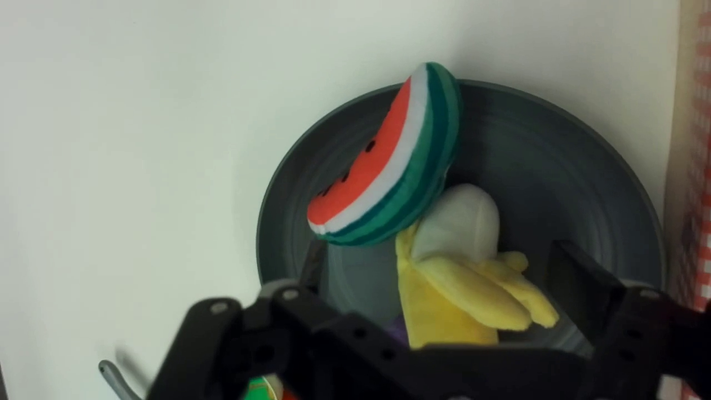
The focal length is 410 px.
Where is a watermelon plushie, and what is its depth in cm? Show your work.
Location: (379, 198)
Edges: (338, 244), (459, 91)
Size in pixels = √((459 − 338)² + (244 − 91)²) = 195 px
True size ≈ 11.2 cm
Distance = focal length × true size ÷ size in pixels = 410 × 11.2 ÷ 195 = 23.5 cm
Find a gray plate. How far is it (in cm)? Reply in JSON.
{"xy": [559, 181], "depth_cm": 25.6}
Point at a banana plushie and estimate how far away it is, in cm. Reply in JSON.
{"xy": [467, 293], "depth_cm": 19.8}
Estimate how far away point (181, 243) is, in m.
0.363
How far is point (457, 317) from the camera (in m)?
0.209
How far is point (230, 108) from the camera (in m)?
0.308
